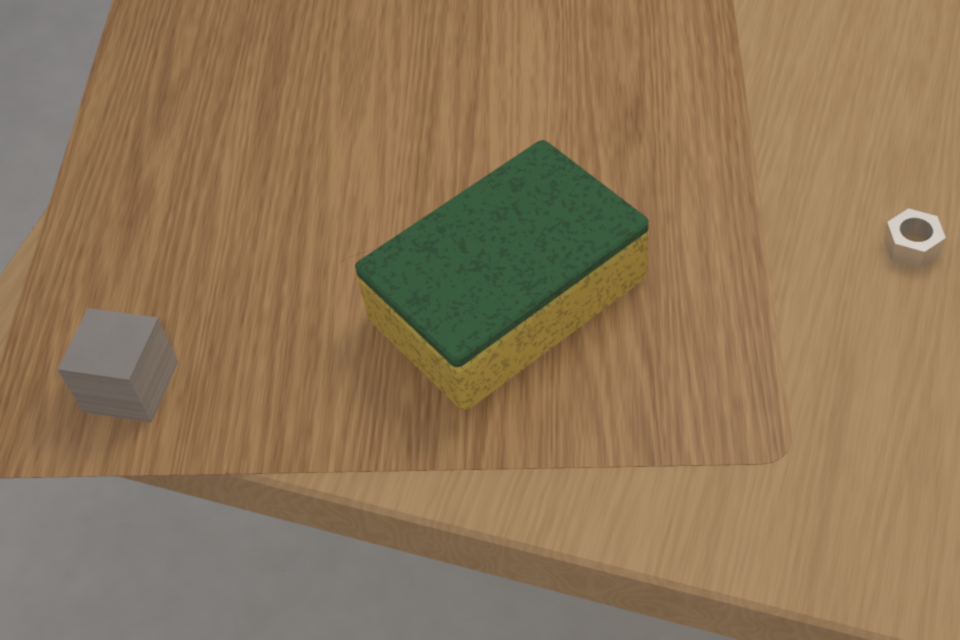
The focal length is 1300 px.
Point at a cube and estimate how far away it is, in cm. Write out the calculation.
Pixel: (119, 365)
Opposite edges: (64, 356), (173, 372)
Span in pixels = √((173 - 64)² + (372 - 356)²) = 110 px
True span ≈ 4.1 cm
Depth = focal length × true span / span in pixels = 1300 × 4.1 / 110 = 48.5 cm
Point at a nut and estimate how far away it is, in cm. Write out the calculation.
Pixel: (918, 228)
Opposite edges: (885, 230), (942, 245)
Span in pixels = √((942 - 885)² + (245 - 230)²) = 59 px
True span ≈ 2.2 cm
Depth = focal length × true span / span in pixels = 1300 × 2.2 / 59 = 48.5 cm
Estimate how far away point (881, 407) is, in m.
0.464
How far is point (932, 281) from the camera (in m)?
0.496
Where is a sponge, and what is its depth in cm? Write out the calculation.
Pixel: (504, 271)
Opposite edges: (397, 347), (609, 189)
Span in pixels = √((609 - 397)² + (347 - 189)²) = 264 px
True span ≈ 10.0 cm
Depth = focal length × true span / span in pixels = 1300 × 10.0 / 264 = 49.2 cm
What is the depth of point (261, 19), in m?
0.625
